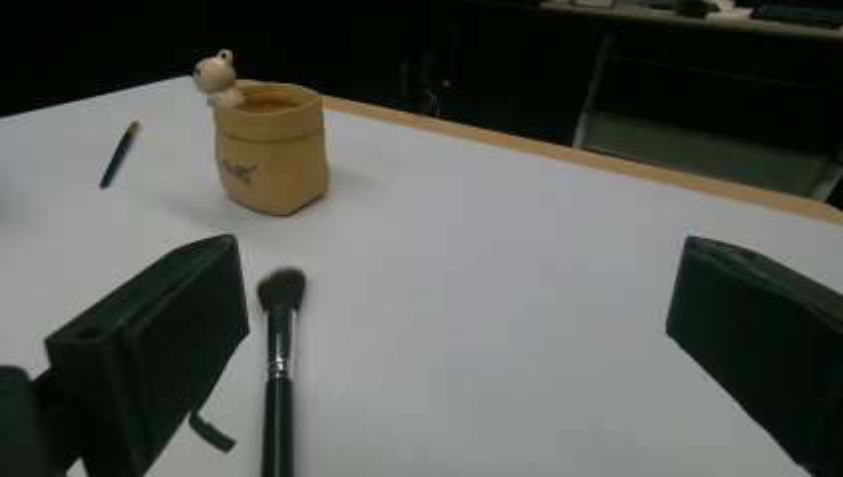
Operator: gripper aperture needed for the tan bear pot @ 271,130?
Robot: 7.6 cm
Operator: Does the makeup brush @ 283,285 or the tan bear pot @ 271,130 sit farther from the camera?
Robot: the tan bear pot
